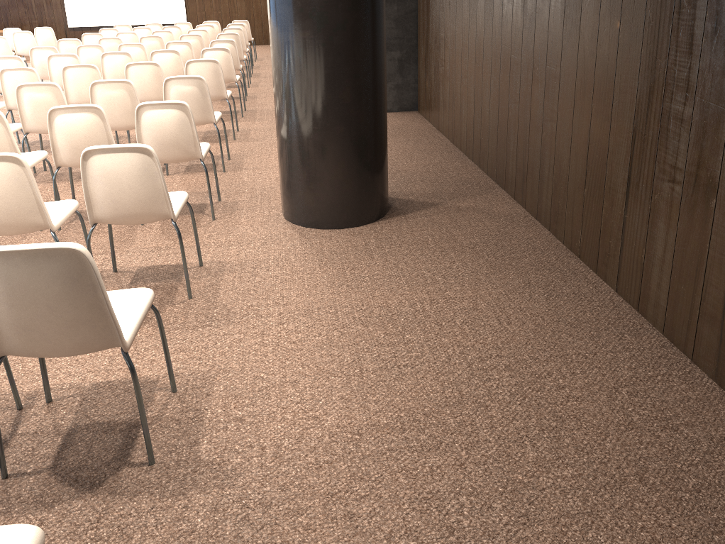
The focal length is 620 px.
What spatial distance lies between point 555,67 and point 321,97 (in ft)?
4.87

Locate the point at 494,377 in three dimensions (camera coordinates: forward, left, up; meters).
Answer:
(2.75, -0.56, -0.44)

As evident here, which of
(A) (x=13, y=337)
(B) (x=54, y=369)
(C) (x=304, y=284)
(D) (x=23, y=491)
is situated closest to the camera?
(A) (x=13, y=337)

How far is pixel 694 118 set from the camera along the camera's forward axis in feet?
8.32

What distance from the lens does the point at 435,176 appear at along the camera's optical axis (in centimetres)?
531

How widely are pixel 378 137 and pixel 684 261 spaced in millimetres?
2111

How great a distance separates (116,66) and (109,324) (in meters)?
6.14

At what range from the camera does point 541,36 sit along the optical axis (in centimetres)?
388

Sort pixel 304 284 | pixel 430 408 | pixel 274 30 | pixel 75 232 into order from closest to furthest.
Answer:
pixel 430 408
pixel 304 284
pixel 274 30
pixel 75 232

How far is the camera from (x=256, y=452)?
2396 millimetres

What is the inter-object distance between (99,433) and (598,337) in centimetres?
219

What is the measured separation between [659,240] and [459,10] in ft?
11.6

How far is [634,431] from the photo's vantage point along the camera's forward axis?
2436 millimetres

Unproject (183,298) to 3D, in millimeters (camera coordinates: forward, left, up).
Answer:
(3463, 980, -139)

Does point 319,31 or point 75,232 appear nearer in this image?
point 319,31

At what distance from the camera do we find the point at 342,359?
9.52 feet

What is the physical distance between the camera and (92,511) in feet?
7.14

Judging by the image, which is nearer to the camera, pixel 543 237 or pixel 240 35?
pixel 543 237

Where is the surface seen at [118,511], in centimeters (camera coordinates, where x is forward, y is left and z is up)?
(217, 79, -77)

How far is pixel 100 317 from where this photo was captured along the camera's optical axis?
2080 millimetres

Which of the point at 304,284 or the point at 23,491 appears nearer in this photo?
the point at 23,491

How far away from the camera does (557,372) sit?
9.11ft

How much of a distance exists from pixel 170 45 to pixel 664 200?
7352 millimetres
